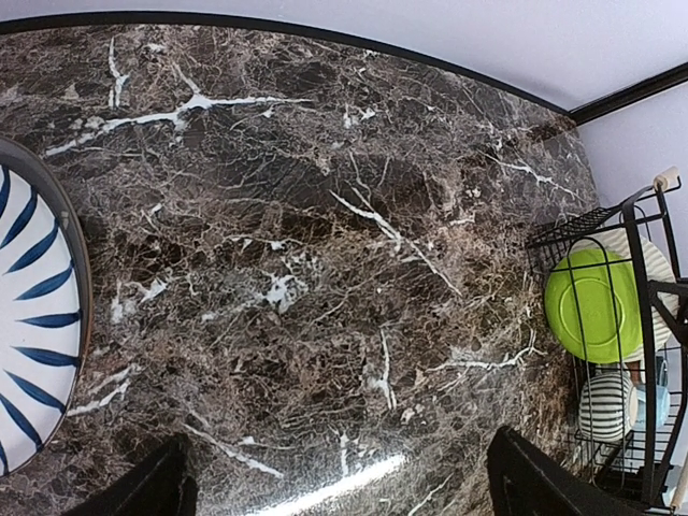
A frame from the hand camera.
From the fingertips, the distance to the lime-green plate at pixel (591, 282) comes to 403 millimeters.
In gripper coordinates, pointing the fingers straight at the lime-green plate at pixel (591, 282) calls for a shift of 297 millimeters to the right and 84 millimeters down.
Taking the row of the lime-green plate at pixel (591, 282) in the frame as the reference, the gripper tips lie below it.
